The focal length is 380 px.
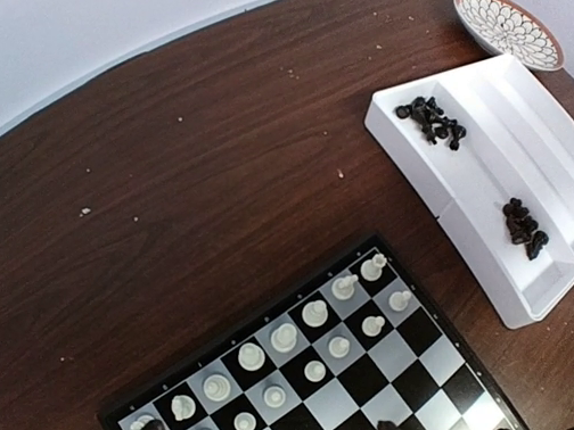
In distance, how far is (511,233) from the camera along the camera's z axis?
1.156 ft

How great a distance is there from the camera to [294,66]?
0.44 m

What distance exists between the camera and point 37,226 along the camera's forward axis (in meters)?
0.32

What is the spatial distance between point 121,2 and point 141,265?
326mm

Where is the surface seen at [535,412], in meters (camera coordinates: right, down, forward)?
(0.240, 0.181, 0.278)

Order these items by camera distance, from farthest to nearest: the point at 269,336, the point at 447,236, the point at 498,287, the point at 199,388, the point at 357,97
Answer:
the point at 357,97 > the point at 447,236 > the point at 498,287 > the point at 269,336 > the point at 199,388

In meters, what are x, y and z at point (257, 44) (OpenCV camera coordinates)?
(-0.035, -0.217, 0.457)

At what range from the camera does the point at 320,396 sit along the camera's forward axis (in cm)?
26.4

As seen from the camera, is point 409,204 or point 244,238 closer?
point 244,238

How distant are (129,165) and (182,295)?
0.15m

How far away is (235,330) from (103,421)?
5.11 inches

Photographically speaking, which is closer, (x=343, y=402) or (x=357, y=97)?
(x=343, y=402)

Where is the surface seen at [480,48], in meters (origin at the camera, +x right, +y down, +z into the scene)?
(0.300, -0.262, 0.511)

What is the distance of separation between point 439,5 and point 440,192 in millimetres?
418

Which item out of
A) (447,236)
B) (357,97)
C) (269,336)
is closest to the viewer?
(269,336)

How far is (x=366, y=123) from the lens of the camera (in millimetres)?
402

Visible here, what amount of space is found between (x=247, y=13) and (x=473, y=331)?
48.4cm

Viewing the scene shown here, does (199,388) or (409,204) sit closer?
(199,388)

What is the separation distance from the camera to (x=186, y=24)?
48.0cm

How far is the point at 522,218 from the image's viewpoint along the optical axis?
1.159 feet

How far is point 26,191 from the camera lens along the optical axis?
34.0cm

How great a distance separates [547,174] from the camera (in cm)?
39.8

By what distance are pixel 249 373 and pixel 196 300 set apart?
0.255ft
